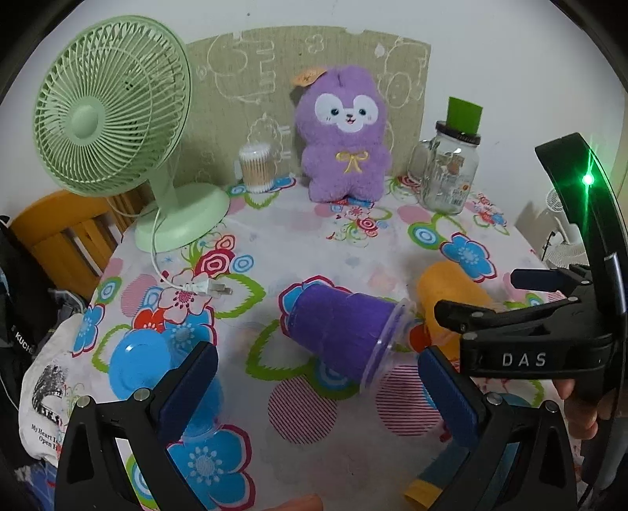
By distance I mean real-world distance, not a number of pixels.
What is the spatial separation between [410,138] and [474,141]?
162 mm

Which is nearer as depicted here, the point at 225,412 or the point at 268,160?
the point at 225,412

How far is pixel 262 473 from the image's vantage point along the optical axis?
13.2cm

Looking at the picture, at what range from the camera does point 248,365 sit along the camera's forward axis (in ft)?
0.633

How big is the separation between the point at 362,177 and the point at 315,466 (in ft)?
1.132

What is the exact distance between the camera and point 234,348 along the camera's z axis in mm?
204

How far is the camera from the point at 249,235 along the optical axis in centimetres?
31.0

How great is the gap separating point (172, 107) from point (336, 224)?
0.251 metres

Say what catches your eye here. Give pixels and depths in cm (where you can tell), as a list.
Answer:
- purple cup (341, 330): 15.2 cm
- flowered tablecloth (314, 244): 29.6 cm
- purple plush toy (345, 137): 29.0 cm
- green fan (114, 117)
- blue cup (141, 365): 11.0 cm
- glass jar (448, 173)

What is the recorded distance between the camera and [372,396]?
0.174 m

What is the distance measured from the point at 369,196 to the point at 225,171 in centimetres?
26.4

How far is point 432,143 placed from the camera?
0.289m

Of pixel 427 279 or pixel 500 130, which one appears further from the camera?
pixel 500 130

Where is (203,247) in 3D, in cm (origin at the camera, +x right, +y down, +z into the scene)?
(-15.0, -3.6, 29.8)

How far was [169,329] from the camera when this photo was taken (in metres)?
0.213

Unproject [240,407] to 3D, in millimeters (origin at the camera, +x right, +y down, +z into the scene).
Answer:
(-61, 107, 168)

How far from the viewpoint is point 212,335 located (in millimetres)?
212
